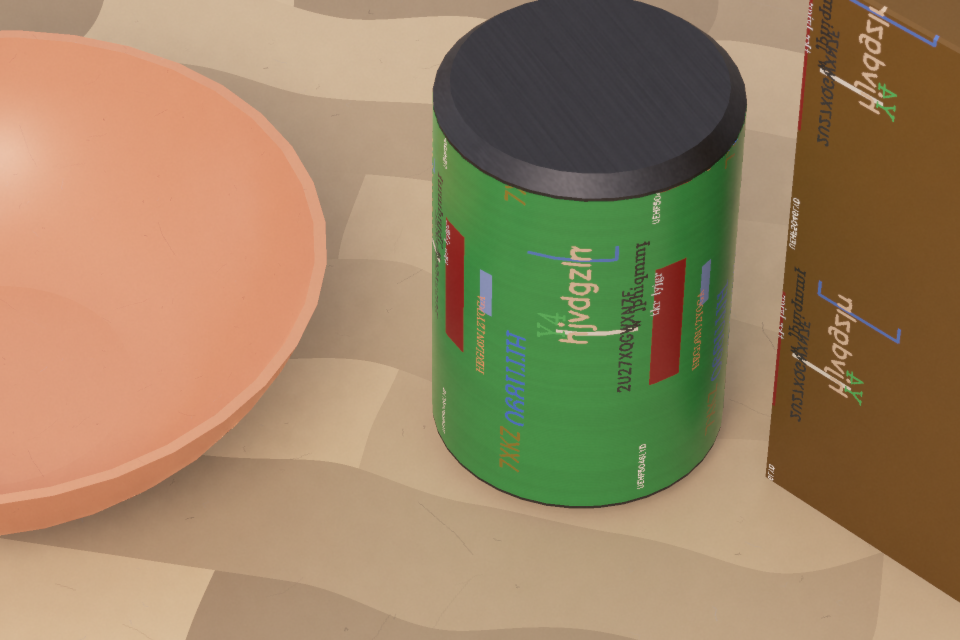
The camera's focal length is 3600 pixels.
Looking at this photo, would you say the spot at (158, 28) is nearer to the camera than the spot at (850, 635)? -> no
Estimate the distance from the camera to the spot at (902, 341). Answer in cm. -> 83.7 cm
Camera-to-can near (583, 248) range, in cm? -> 83.0 cm
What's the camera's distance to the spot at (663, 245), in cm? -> 83.5 cm
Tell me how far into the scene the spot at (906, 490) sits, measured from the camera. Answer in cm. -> 86.4 cm
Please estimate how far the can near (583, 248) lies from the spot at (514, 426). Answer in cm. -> 6.4 cm
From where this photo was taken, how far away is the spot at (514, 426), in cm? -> 87.5 cm
